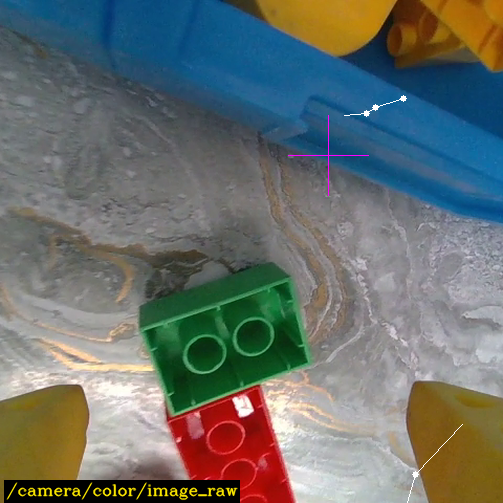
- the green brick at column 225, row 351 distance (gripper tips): 0.03 m
